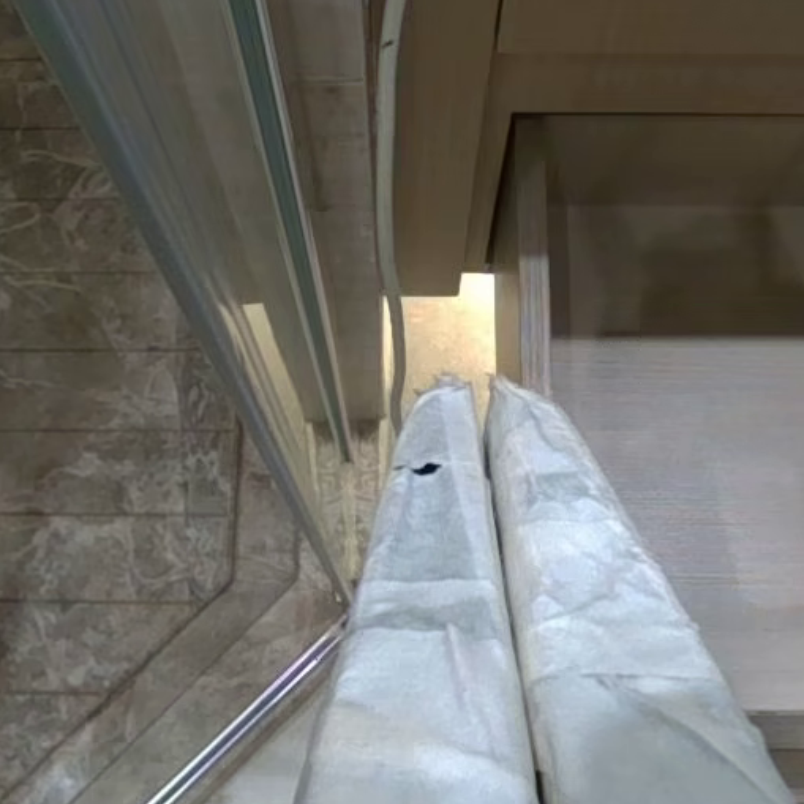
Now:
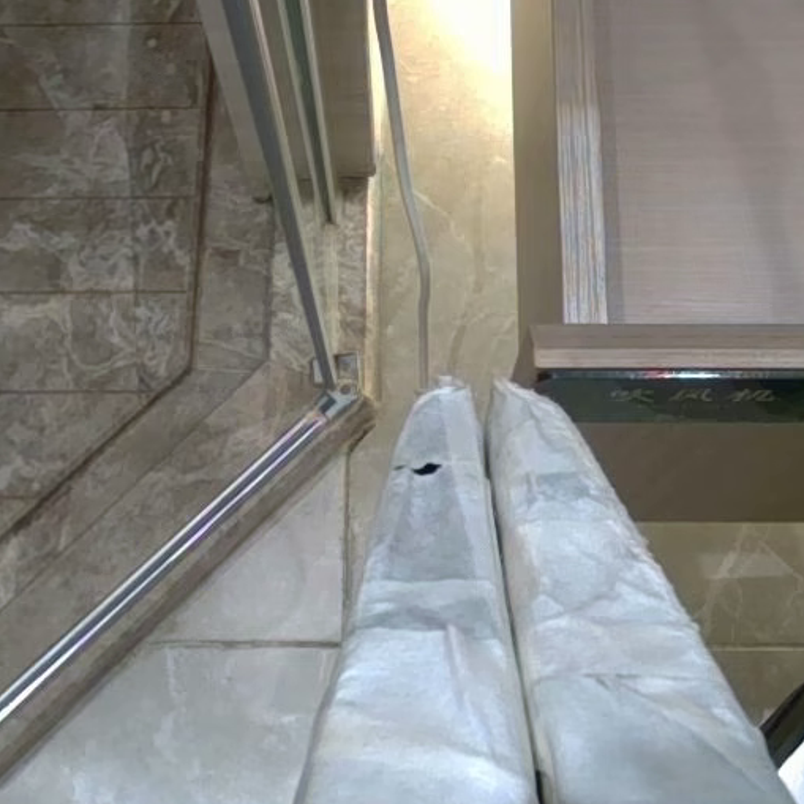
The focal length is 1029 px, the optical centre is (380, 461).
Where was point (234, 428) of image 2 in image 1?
[271, 639]
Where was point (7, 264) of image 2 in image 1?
[77, 489]
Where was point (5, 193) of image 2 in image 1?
[75, 425]
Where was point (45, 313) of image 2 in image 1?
[110, 533]
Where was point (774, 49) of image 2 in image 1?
[700, 399]
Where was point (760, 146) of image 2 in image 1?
[687, 480]
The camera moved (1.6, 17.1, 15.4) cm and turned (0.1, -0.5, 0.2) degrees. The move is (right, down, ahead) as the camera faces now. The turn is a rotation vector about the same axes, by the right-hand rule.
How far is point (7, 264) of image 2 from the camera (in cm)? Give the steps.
In image 1: (77, 489)
Lens distortion: small
Without the rotation = (77, 489) rotated by (-0.1, 0.5, -0.2) degrees = (87, 492)
Parallax in y = 492 - 264 = 228 px
Pixels from centre = 492 - 461 = 31 px
Depth = (focal length * move down - pixels from centre * move ahead) / parallax = (1029 * 17.1 - 31 * 15.4) / 228 = (17595.9 - 477.4) / 228 = 17118.5 / 228 = 75.1 cm
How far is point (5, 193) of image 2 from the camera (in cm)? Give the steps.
In image 1: (75, 425)
Lens distortion: small
Without the rotation = (75, 425) rotated by (-0.1, 0.5, -0.2) degrees = (85, 428)
Parallax in y = 428 - 193 = 235 px
Pixels from centre = 428 - 461 = -33 px
Depth = (focal length * move down - pixels from centre * move ahead) / parallax = (1029 * 17.1 - (-33) * 15.4) / 235 = (17595.9 - (-508.2)) / 235 = 18104.1 / 235 = 77.0 cm
